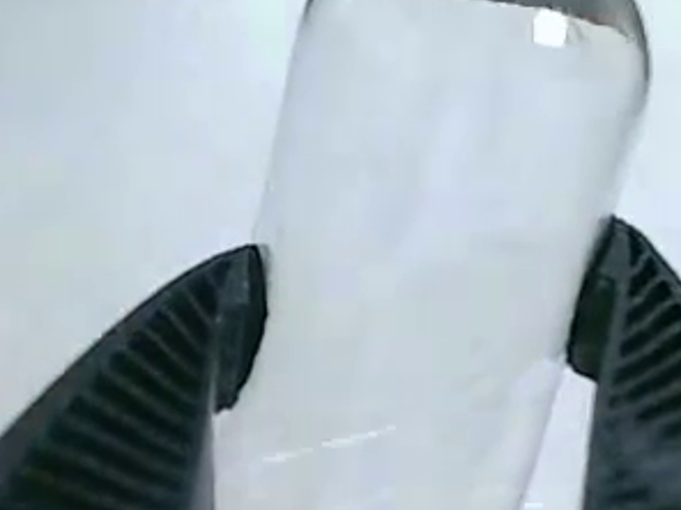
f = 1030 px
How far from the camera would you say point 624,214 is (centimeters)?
38.8 cm
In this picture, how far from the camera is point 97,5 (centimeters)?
42.9 cm
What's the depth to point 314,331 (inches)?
5.3 in
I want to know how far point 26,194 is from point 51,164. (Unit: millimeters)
18 mm
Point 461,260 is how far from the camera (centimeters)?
12.8 cm
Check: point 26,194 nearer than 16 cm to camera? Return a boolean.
false
